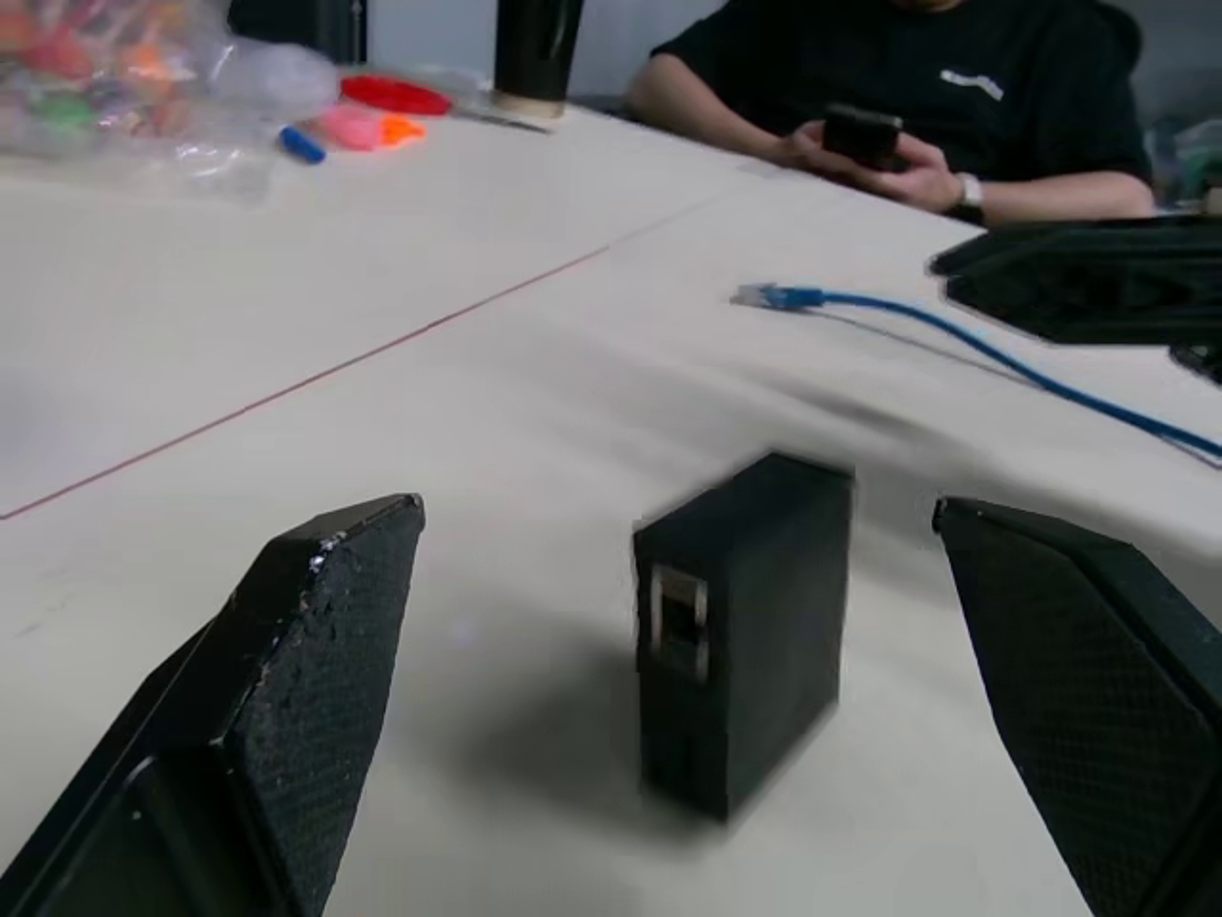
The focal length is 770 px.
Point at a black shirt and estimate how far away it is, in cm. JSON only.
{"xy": [898, 94], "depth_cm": 90.1}
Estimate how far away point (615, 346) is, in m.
0.292
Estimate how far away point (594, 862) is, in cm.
12.3
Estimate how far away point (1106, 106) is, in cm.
87.6
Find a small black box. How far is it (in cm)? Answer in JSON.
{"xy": [747, 650], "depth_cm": 12.4}
